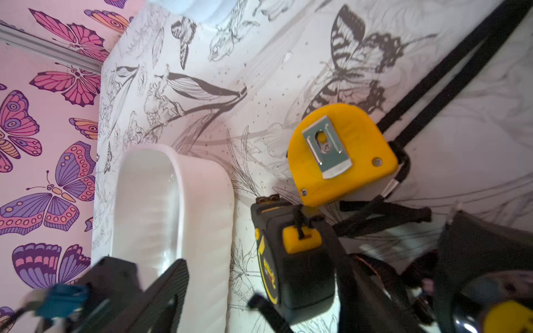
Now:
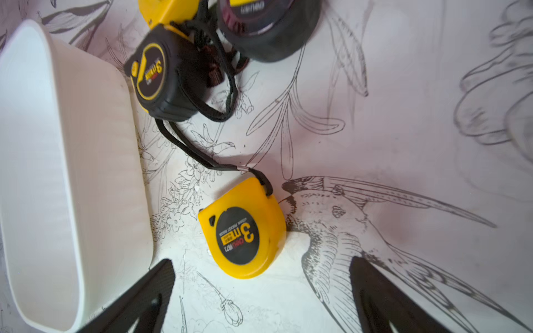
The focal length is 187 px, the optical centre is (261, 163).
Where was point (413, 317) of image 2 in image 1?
on the gripper
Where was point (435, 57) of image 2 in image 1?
out of view
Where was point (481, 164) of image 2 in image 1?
out of view
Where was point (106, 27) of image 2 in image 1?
[230, 119]
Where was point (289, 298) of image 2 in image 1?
out of view
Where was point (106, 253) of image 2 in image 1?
out of view
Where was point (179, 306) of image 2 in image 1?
out of view
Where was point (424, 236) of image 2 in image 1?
out of view
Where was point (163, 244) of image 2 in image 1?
out of view
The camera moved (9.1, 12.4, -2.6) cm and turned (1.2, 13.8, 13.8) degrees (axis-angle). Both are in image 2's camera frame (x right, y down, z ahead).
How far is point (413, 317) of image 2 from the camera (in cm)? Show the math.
Match in image 1: it moves with the camera, so can't triangulate
Depth by eye ~ 6.0 cm
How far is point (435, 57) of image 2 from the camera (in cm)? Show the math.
Match in image 1: out of view, so can't triangulate
Depth by eye ~ 9.9 cm
